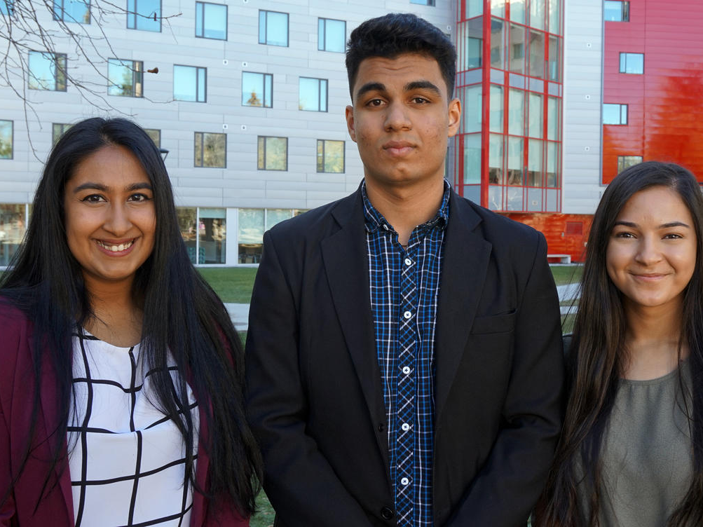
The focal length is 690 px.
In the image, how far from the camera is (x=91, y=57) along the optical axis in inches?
995

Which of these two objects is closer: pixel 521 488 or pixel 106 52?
pixel 521 488

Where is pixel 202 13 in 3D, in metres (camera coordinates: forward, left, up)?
(27.80, 6.04, 10.11)

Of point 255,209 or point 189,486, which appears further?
point 255,209

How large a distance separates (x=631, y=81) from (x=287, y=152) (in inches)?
689

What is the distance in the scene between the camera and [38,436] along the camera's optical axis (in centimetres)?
225

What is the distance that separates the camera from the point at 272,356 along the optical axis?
102 inches

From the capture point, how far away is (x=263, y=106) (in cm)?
2903

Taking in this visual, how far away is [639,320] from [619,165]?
33.1 m

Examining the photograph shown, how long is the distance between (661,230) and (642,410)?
71 cm

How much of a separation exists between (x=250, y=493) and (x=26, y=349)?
1.02 meters

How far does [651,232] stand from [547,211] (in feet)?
96.5

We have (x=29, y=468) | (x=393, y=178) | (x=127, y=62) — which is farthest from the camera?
(x=127, y=62)

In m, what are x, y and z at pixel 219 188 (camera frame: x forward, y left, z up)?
(28.75, 5.54, 3.12)

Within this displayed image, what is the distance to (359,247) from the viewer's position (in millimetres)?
2678

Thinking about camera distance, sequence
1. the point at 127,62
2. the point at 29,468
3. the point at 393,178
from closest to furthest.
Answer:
the point at 29,468, the point at 393,178, the point at 127,62

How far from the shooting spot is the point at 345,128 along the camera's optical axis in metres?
30.3

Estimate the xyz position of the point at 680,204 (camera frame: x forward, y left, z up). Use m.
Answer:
(2.71, -1.31, 0.23)

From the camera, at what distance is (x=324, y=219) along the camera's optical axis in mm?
2761

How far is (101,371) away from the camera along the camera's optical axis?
98.0 inches

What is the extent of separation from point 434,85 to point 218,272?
21.4m

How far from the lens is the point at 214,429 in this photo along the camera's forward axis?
2564 millimetres

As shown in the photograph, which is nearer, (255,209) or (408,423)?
(408,423)
